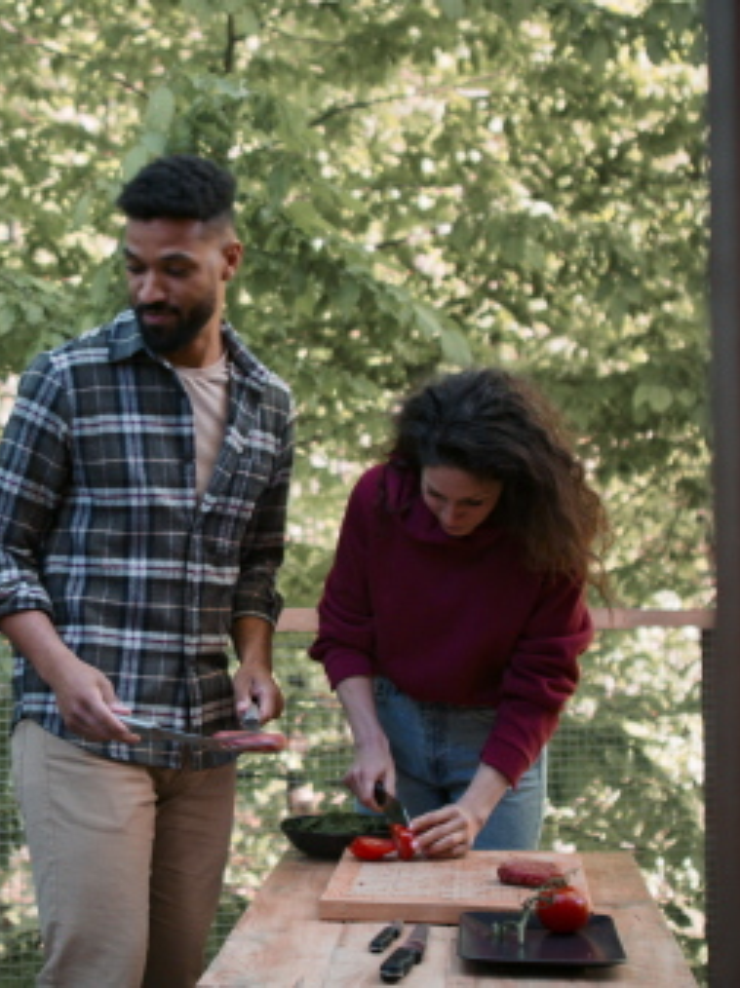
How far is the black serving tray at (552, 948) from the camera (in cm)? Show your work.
Edges: (458, 940), (623, 943)
Real span ≈ 22.7 cm
Apparent span = √((623 - 458)² + (943 - 940)²) = 165 px
Focal length ≈ 1670 px
Depth = focal length · real span / apparent span = 1670 · 22.7 / 165 = 229.8 cm
